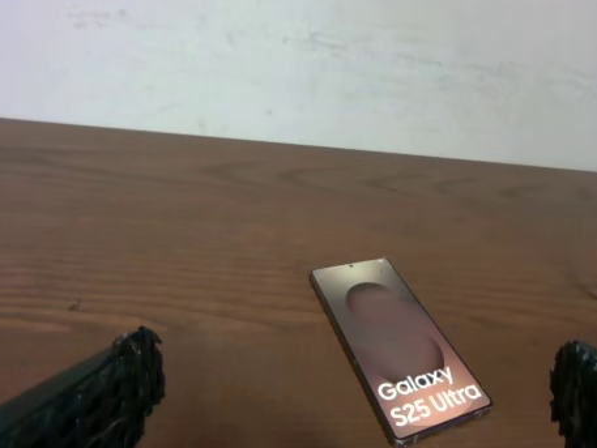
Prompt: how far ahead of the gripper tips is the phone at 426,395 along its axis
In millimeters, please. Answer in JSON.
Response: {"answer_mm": 126}

